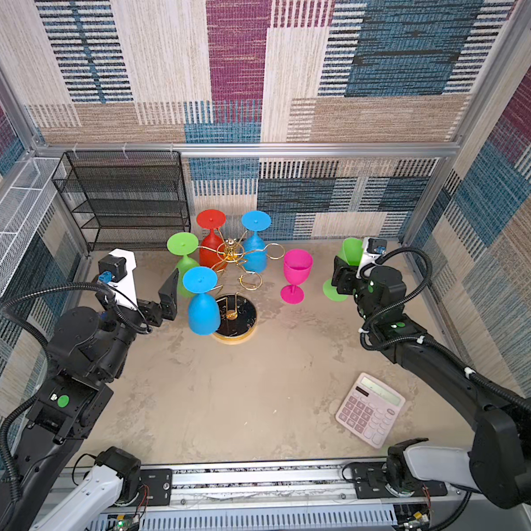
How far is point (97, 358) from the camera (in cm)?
44.9
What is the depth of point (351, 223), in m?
1.22
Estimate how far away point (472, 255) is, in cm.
93.3
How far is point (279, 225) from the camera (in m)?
1.22
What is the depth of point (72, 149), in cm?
92.7
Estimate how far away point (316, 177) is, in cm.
107.0
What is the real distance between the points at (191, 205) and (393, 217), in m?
0.71
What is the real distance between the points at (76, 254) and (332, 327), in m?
0.93
